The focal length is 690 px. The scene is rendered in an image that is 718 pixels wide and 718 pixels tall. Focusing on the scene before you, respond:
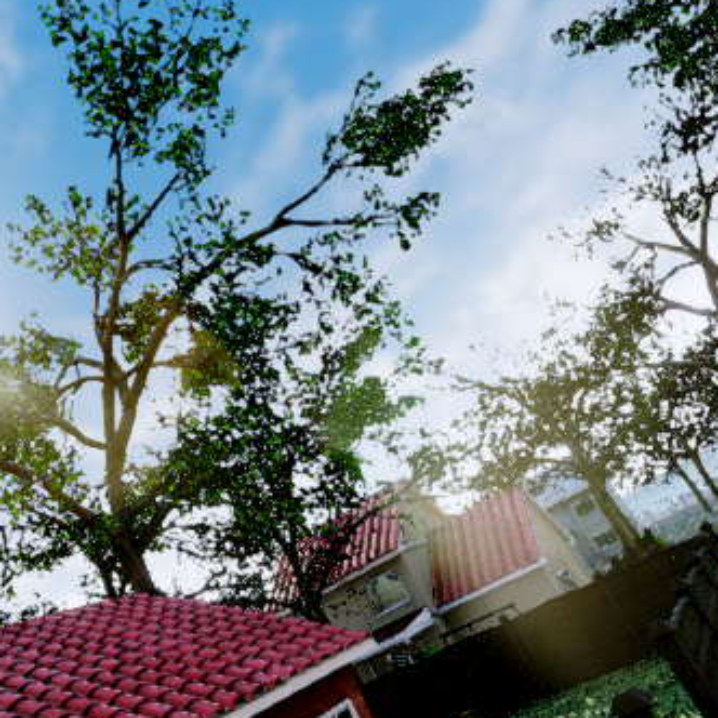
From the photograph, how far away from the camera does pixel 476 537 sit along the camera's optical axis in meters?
32.9

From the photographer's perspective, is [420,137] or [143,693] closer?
[143,693]

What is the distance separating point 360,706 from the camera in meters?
13.5

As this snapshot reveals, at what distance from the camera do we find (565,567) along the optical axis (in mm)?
32850

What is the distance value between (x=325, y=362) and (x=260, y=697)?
42.0 ft

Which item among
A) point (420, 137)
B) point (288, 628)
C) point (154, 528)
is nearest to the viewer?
point (288, 628)

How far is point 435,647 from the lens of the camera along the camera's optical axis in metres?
30.6

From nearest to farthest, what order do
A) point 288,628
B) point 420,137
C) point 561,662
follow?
point 288,628
point 561,662
point 420,137

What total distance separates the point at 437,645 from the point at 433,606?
165 centimetres

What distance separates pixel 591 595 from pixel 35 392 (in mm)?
19548

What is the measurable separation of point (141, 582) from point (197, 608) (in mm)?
8282

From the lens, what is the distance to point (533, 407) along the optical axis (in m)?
36.3

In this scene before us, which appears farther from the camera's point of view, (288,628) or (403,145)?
(403,145)

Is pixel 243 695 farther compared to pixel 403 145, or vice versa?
pixel 403 145

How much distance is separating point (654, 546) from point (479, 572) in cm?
701

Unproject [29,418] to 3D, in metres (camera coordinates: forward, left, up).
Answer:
(24.19, 12.43, -2.22)

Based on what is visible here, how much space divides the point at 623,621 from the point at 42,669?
50.1ft

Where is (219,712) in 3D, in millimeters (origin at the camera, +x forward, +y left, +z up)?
(9727, 2098, -5170)

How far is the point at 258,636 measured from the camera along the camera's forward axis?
1345cm

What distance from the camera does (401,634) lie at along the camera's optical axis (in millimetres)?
27948

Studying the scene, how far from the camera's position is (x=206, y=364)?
25.8 meters

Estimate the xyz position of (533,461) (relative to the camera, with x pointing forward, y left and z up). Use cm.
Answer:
(3607, -827, -520)

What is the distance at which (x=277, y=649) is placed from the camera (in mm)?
12633
